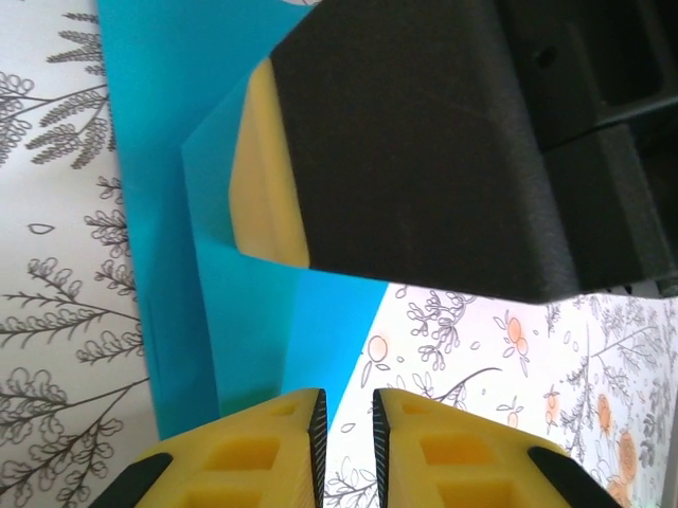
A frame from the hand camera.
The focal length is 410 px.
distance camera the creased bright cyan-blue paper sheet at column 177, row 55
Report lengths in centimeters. 11.5 cm
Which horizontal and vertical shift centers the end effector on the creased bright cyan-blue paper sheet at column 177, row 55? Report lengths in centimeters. 4.8 cm to the left and 7.2 cm up
